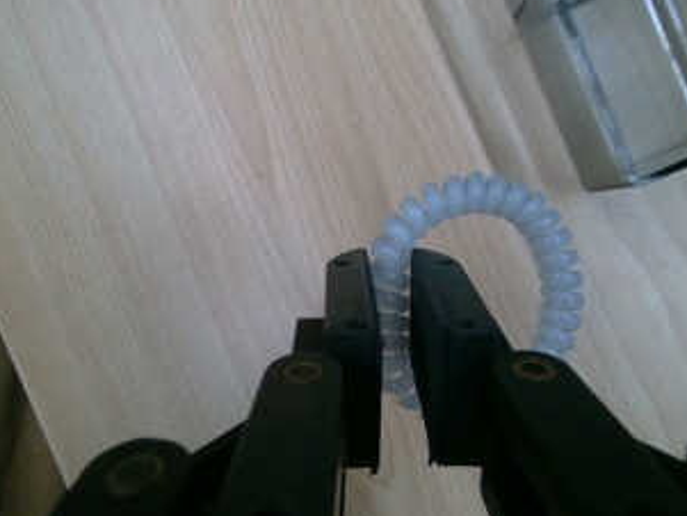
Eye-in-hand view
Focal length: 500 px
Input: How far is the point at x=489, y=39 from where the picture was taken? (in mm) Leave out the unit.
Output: 170
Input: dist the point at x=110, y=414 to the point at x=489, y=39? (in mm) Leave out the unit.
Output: 194
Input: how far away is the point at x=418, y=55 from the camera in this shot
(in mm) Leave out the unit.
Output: 172
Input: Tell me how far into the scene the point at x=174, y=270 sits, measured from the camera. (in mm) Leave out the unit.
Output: 184
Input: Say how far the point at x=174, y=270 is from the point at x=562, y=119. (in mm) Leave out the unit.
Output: 146
